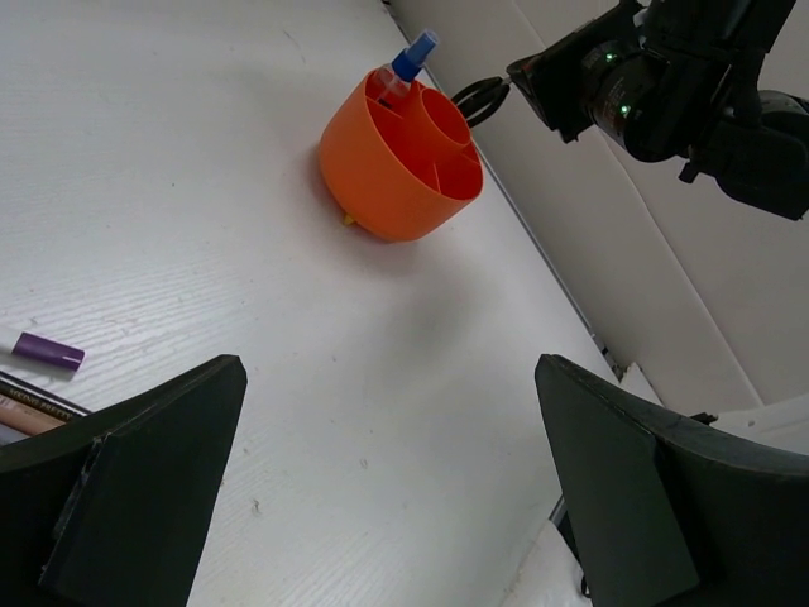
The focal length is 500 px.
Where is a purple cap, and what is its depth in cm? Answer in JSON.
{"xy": [38, 348], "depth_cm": 25.4}
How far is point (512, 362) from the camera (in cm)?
56.0
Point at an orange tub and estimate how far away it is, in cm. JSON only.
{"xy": [400, 167], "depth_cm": 42.0}
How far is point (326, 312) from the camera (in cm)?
40.9
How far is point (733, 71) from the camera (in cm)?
28.5
